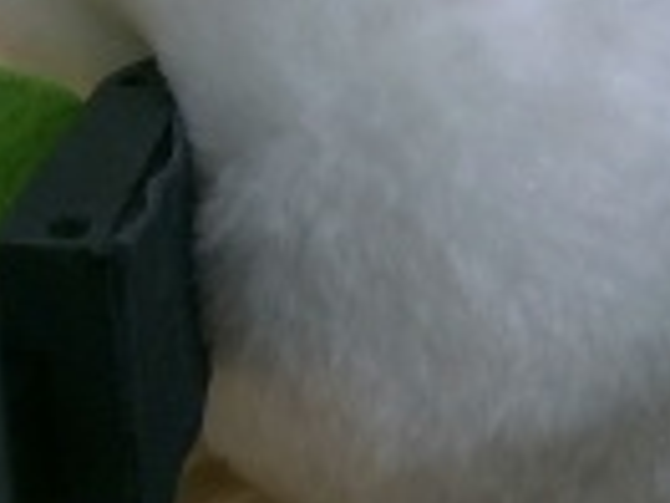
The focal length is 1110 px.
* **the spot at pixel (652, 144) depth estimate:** 8 centimetres
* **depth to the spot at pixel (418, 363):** 8 centimetres
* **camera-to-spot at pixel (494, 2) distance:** 7 centimetres
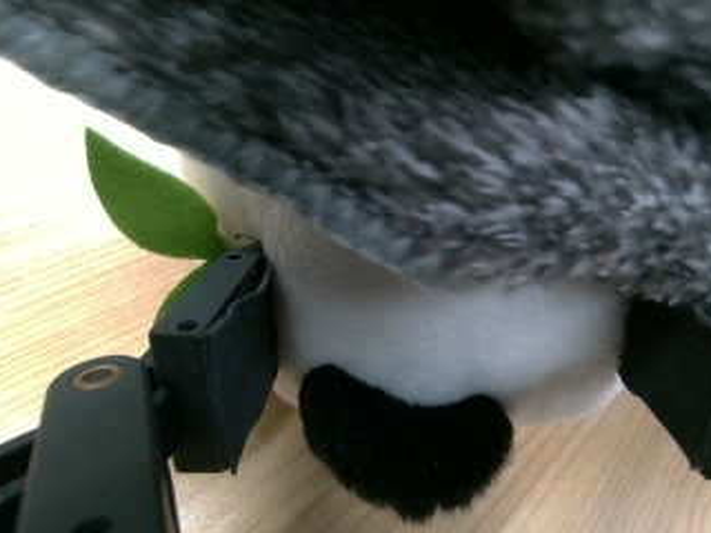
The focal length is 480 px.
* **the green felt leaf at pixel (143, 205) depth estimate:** 10 centimetres
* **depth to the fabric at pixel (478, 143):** 6 centimetres
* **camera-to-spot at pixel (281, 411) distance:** 13 centimetres
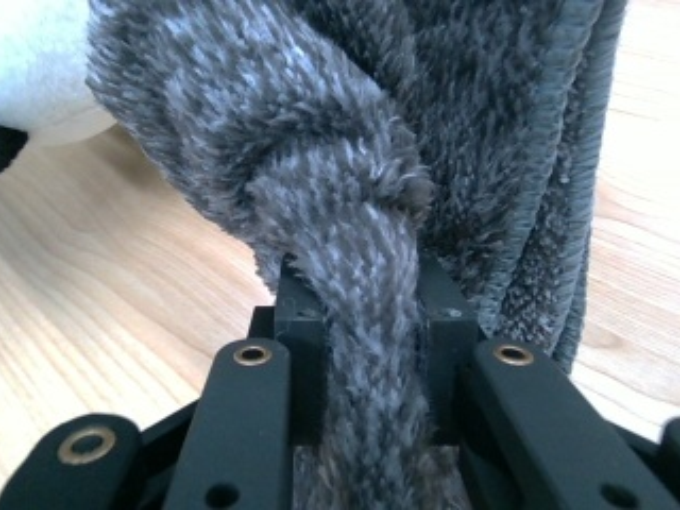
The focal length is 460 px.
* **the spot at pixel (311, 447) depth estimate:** 8 centimetres
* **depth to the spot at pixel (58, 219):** 26 centimetres
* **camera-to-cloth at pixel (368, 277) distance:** 8 centimetres
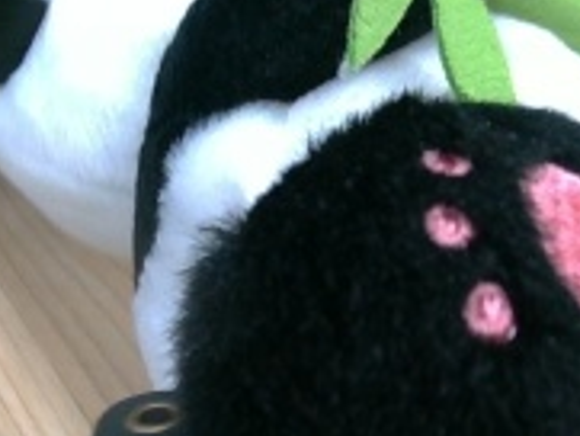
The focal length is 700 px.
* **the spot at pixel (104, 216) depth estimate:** 17 centimetres
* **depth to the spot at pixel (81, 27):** 15 centimetres
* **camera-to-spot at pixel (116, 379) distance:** 20 centimetres
